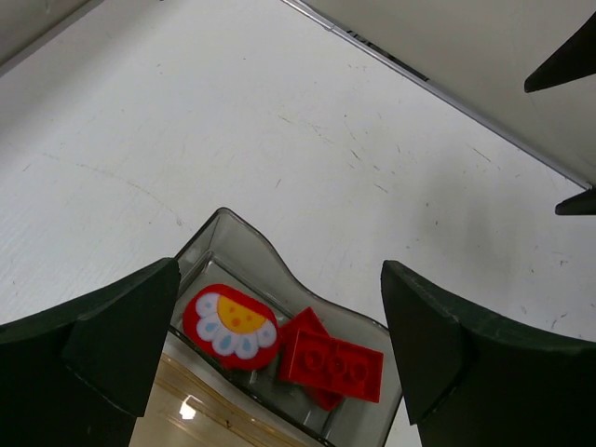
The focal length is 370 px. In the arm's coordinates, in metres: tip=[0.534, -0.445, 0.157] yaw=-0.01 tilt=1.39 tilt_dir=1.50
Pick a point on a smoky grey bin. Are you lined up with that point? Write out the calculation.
Smoky grey bin: pixel (209, 233)
Where the gripper would land if lowered straight down: (231, 322)
Error right in the image ≈ -0.022 m
Error up in the image ≈ 0.050 m
Image right, in the arm's axes = (cos(yaw), sin(yaw)) = (cos(-0.01), sin(-0.01)) = (1.000, -0.010)
Image up, in the arm's axes = (-sin(yaw), cos(yaw)) = (0.010, 1.000)
Move = error right * image right + error up * image up = -0.022 * (1.000, -0.010) + 0.050 * (0.010, 1.000) = (-0.021, 0.050) m
Target = tip + move = (0.534, -0.445) + (-0.021, 0.050) = (0.513, -0.395) m
Distance to move = sqrt((-0.021)^2 + 0.050^2) = 0.054 m
Lined up (within 0.02 m)? 0.054 >= 0.02, so no
